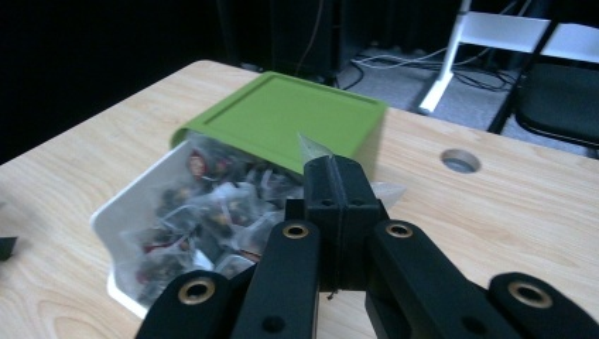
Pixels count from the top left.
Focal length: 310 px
[INFO] closer: point (93, 16) or point (359, 110): Point (359, 110)
[INFO] closer: point (375, 51) or point (512, 202): Point (512, 202)
[INFO] closer: point (489, 96) or point (424, 134): Point (424, 134)
[INFO] sensor-to-point (346, 280) distance: 8 centimetres
[INFO] d(point (359, 110), point (512, 202)): 22 centimetres
